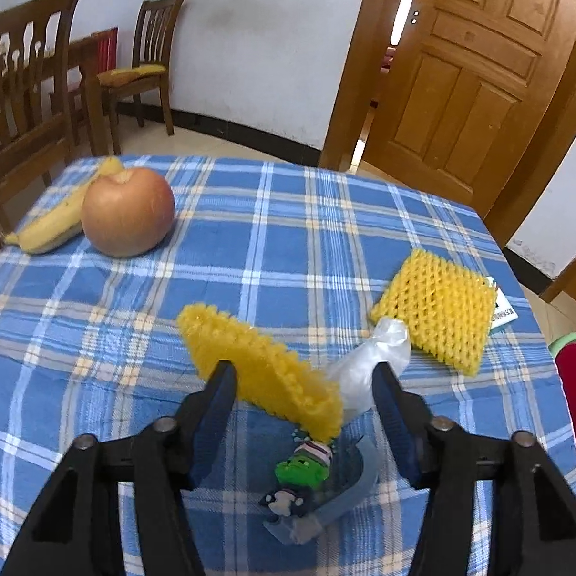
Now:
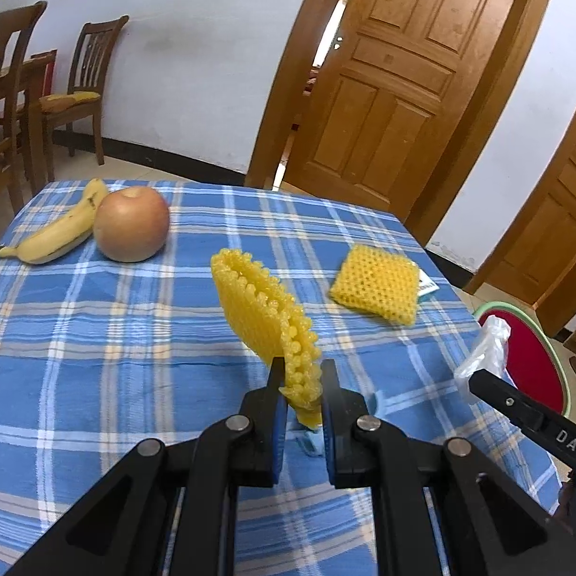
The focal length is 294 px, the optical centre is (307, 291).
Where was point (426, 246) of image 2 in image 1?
[506, 245]
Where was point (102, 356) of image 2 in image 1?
[71, 369]
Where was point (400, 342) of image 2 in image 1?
[452, 394]
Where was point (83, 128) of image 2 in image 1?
[152, 99]
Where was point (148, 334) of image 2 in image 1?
[121, 350]
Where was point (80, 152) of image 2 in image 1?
[150, 123]
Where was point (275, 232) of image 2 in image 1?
[316, 223]
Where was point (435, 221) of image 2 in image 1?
[518, 217]
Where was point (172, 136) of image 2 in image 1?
[244, 109]
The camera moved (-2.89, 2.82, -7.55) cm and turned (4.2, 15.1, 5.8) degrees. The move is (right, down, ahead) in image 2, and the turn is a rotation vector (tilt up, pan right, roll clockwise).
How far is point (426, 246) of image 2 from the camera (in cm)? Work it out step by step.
Same point in image 1: (506, 245)
Lens distortion: too large to triangulate
Estimated depth: about 142.4 cm
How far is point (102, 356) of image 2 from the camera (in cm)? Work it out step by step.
Same point in image 1: (71, 369)
Lens distortion: too large to triangulate
Estimated depth: about 16.2 cm
